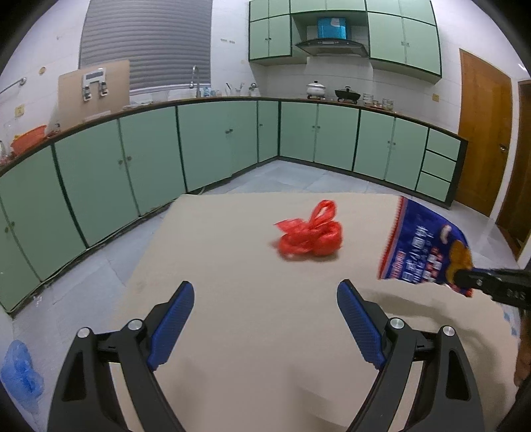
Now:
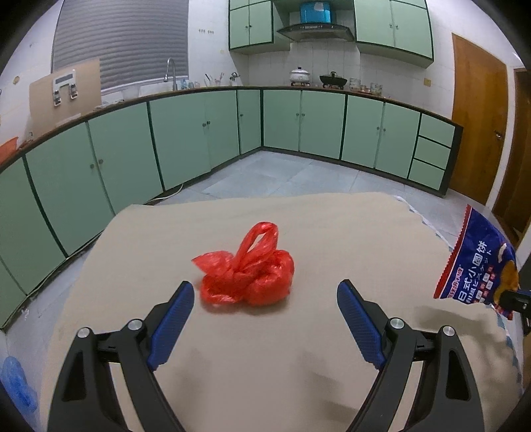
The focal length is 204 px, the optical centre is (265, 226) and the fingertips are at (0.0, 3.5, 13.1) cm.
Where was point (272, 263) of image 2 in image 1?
[331, 225]
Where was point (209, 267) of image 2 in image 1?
[289, 228]
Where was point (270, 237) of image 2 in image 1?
[331, 209]
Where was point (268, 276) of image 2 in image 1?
[330, 233]
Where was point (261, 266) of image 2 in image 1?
[325, 226]
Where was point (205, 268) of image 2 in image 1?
[286, 229]
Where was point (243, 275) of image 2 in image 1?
[315, 231]
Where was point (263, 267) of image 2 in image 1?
[326, 227]
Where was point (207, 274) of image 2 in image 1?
[287, 233]
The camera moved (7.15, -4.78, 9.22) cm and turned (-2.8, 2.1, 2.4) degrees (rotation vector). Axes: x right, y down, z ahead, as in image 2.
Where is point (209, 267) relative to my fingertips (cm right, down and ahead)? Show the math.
Match in image 1: (289, 228)
Lens distortion: small
Corrected for the turn = (289, 228) rotated by (2.8, -2.1, -2.4) degrees = (281, 217)
Disparity in x = 281 - 209 = 72 px
Pixels from centre = 281 - 265 = 16 px
Depth = (focal length · move right - pixels from centre · move ahead) / disparity = (204 · 7.15 - 16 · 9.22) / 72 = (1458.6 - 147.52) / 72 = 1311.08 / 72 = 18.2 cm
Right of the camera ≈ -5.2 cm
Down from the camera ≈ 3.8 cm
Offset = (right, down, depth) - fingertips = (-5.2, 3.8, 18.2) - (0.0, 3.5, 13.1) = (-5.2, 0.3, 5.1) cm
If I closed now, would that point be between the fingertips? no
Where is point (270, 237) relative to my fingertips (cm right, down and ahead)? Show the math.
Match in image 1: (331, 209)
Lens distortion: too large to triangulate
Depth ≈ 16.5 cm
Right of the camera = (x - centre x) · depth / focal length = (270 - 265) · 16.5 / 204 = 0.4 cm
Down from the camera = (y - centre y) · depth / focal length = (237 - 226) · 16.5 / 204 = 0.9 cm
Offset = (right, down, depth) - fingertips = (0.4, 0.9, 16.5) - (0.0, 3.5, 13.1) = (0.4, -2.6, 3.4) cm
If I closed now, would that point be between the fingertips? no
